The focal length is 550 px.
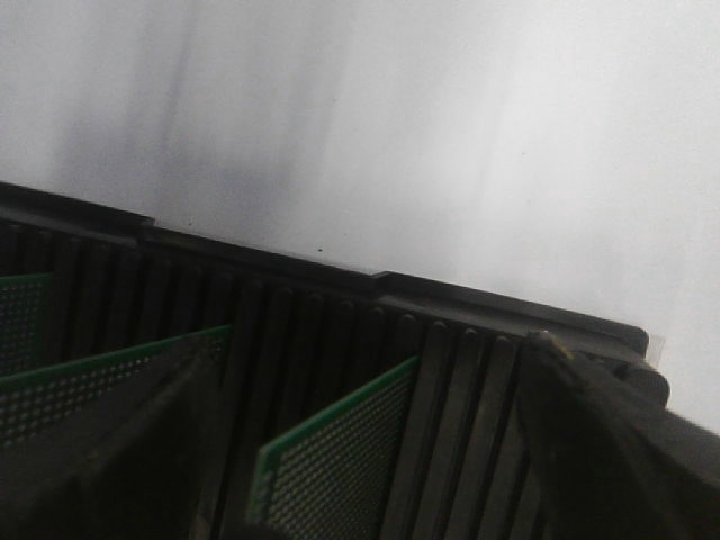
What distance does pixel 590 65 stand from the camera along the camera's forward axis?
0.198 meters

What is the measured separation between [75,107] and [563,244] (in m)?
0.185

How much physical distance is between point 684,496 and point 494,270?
135 mm

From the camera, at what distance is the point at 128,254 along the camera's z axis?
16.9 centimetres

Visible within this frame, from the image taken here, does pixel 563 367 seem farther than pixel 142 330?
No

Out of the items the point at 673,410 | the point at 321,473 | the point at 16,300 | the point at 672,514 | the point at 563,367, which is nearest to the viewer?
the point at 672,514

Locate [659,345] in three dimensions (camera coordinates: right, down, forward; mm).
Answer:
(105, 35, 196)

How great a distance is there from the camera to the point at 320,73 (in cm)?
20.3

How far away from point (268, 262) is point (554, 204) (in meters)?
0.103

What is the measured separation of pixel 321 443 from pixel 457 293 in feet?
0.314

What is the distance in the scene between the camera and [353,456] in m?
0.137

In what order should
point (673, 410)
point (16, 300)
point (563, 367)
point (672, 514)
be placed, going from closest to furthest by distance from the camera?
point (672, 514), point (563, 367), point (16, 300), point (673, 410)

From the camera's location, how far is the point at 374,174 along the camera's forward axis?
201 millimetres

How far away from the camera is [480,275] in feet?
0.652

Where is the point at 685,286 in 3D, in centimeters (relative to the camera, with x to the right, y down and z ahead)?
(11.4, 1.4, 19.5)

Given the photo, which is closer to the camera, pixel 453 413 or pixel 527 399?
pixel 527 399

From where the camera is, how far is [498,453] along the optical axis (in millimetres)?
166

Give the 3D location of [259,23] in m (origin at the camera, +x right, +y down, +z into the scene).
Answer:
(-0.037, -0.082, 0.204)

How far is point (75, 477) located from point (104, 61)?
7.14 inches

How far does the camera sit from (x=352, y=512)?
0.481 ft

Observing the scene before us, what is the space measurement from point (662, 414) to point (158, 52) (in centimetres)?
19.7

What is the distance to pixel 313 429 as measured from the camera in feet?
0.364

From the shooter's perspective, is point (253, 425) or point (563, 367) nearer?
point (563, 367)
